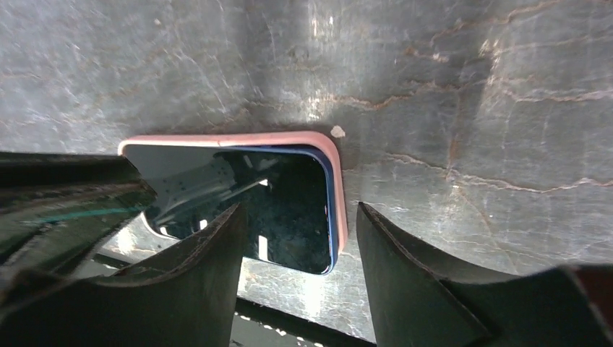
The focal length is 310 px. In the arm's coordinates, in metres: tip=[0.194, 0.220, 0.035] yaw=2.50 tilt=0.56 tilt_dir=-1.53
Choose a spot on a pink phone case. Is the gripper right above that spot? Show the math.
Pink phone case: at (314, 139)
Going straight down, the gripper lands at: (309, 199)
Offset right in the image ≈ -0.001 m
Offset up in the image ≈ 0.029 m
Image right, in the arm's axes = (cos(yaw), sin(yaw)) = (cos(2.50), sin(2.50)) = (-0.801, 0.598)
Image up, in the arm's axes = (-sin(yaw), cos(yaw)) = (-0.598, -0.801)
Move = offset right × image right + offset up × image up = -0.001 × (-0.801, 0.598) + 0.029 × (-0.598, -0.801) = (-0.017, -0.024) m
Goal = tip + move = (0.194, 0.220) + (-0.017, -0.024) = (0.177, 0.196) m
Length of the move = √((-0.017)² + (-0.024)²) = 0.029 m
Lined up (within 0.02 m)? 0.029 ≥ 0.02, so no
